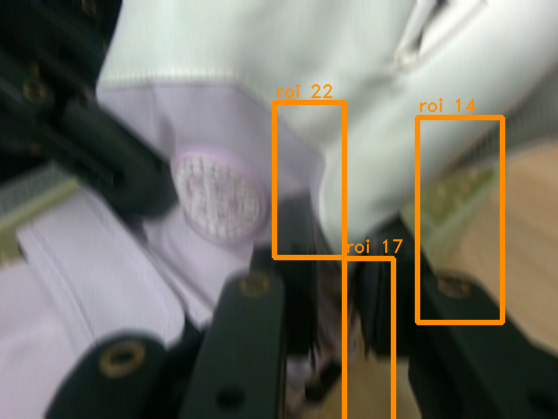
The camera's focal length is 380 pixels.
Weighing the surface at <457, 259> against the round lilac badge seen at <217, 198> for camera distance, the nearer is the round lilac badge seen at <217, 198>.
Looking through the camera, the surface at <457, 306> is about 0.063 metres away.
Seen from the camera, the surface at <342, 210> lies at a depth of 0.090 metres.
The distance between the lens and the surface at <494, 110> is 0.073 metres.
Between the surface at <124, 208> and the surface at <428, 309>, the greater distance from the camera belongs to the surface at <124, 208>.
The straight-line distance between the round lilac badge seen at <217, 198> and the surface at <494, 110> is 0.064 metres.
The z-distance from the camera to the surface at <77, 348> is 0.090 metres.
